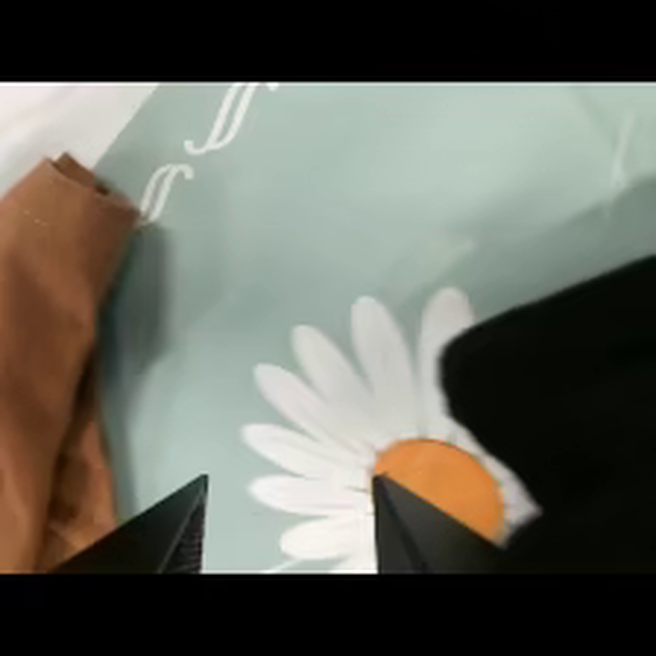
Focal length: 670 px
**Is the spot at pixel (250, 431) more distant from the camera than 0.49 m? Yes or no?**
No.

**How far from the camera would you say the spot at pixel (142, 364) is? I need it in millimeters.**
Roughly 232 mm.

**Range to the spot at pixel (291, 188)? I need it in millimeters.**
Roughly 182 mm.

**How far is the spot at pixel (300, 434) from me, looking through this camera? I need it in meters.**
Roughly 0.214 m.

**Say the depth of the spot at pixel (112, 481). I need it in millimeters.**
Roughly 262 mm.

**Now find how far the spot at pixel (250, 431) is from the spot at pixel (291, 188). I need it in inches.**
Roughly 3.2 in.

